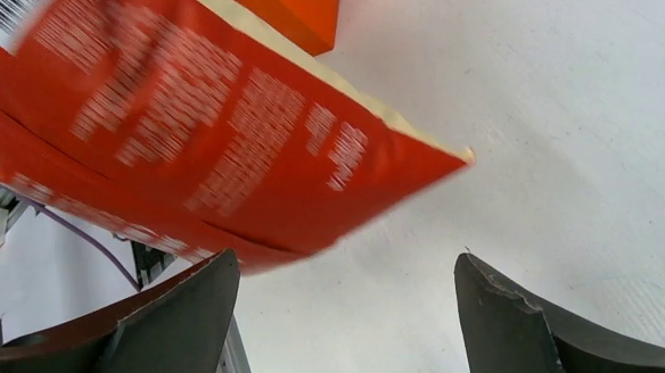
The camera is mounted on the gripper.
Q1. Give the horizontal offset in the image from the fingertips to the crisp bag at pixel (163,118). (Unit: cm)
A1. 7.0 centimetres left to line up with the crisp bag at pixel (163,118).

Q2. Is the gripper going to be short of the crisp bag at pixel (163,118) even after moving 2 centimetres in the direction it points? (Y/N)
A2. Y

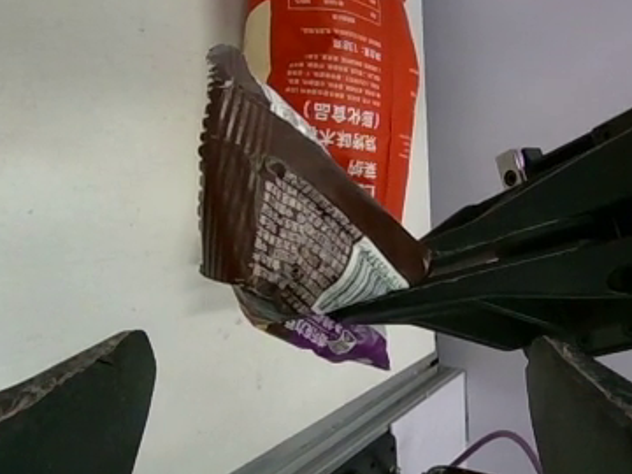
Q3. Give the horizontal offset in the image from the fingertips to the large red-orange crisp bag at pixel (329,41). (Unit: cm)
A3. 1.7 centimetres left to line up with the large red-orange crisp bag at pixel (329,41).

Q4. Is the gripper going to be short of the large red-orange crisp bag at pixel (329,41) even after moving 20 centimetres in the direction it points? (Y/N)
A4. Y

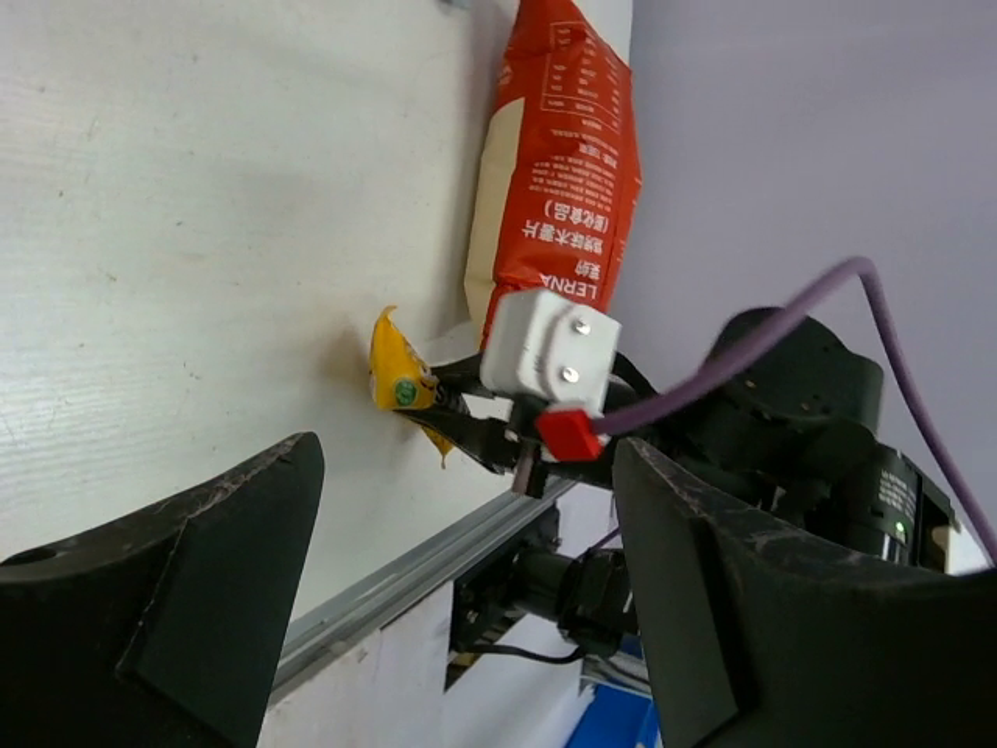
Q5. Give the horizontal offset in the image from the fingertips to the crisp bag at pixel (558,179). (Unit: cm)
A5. 5.1 centimetres right to line up with the crisp bag at pixel (558,179).

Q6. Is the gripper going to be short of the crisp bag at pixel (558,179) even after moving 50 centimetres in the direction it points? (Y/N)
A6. N

